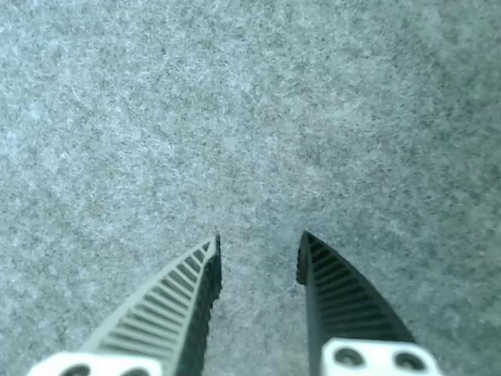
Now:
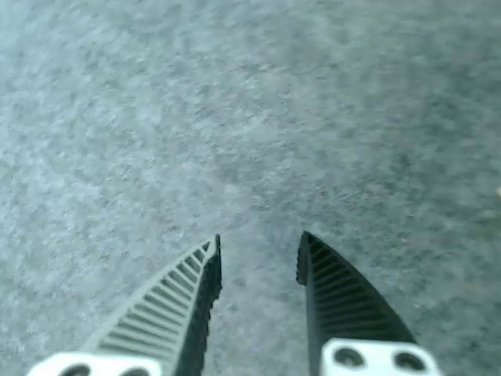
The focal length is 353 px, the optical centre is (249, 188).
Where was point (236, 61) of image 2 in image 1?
[341, 39]
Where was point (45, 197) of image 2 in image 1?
[114, 148]
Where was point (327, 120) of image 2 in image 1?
[425, 115]
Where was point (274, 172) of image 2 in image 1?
[359, 161]
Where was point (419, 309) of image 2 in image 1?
[484, 325]
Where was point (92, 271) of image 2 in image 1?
[150, 232]
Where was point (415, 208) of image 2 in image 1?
[499, 222]
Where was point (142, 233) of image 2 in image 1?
[208, 201]
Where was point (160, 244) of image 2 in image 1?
[226, 215]
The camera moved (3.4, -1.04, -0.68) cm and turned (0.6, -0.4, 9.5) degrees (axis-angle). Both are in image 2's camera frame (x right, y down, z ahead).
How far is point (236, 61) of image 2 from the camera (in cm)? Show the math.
In image 1: (341, 39)
Lens distortion: small
With the camera's turn undone = (341, 39) rotated by (-0.6, 0.4, -9.5) degrees = (318, 30)
Shift in x = 318 − 236 = 82 px
Pixels from centre = 318 − 249 = 69 px
Depth = (focal length × move right − pixels from centre × move ahead) ÷ shift = (353 × 3.4 − 69 × (-0.68)) ÷ 82 = (1200.2 − (-46.92)) ÷ 82 = 1247.12 ÷ 82 = 15.2 cm
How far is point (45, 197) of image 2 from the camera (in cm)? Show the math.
In image 1: (114, 148)
Lens distortion: small
With the camera's turn undone = (114, 148) rotated by (-0.6, 0.4, -9.5) degrees = (112, 174)
Shift in x = 112 − 45 = 67 px
Pixels from centre = 112 − 249 = -137 px
Depth = (focal length × move right − pixels from centre × move ahead) ÷ shift = (353 × 3.4 − (-137) × (-0.68)) ÷ 67 = (1200.2 − 93.16) ÷ 67 = 1107.04 ÷ 67 = 16.5 cm
